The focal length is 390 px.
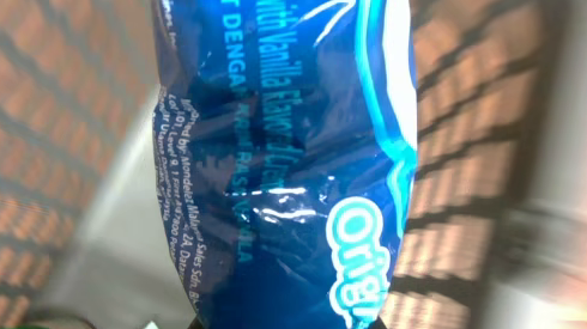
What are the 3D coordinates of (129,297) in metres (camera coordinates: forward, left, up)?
(0.335, 0.145, -0.118)

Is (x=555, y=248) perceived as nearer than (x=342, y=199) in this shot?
No

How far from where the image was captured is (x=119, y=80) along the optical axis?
33.2 centimetres

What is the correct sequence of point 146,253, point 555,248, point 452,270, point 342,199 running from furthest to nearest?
point 146,253
point 452,270
point 555,248
point 342,199

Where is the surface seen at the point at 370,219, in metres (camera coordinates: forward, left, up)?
(0.065, -0.013, -0.009)

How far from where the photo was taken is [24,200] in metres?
0.273

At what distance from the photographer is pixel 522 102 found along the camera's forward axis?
165 millimetres

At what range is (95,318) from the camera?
12.85 inches

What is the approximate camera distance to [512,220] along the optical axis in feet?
0.453

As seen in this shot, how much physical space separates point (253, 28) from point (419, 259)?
6.39 inches

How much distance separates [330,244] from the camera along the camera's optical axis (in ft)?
0.209

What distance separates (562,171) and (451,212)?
62mm

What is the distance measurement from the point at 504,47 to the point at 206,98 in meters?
0.175

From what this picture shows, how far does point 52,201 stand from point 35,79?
104mm

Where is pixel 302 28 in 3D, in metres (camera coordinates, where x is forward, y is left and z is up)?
(0.068, -0.001, 0.023)

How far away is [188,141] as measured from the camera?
72mm

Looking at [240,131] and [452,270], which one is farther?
[452,270]

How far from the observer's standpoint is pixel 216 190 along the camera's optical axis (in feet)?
0.220

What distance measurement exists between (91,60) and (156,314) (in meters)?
0.217

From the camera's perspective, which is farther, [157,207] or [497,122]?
[157,207]

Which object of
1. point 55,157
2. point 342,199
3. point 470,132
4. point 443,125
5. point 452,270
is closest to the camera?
point 342,199

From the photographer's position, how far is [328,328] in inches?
2.55
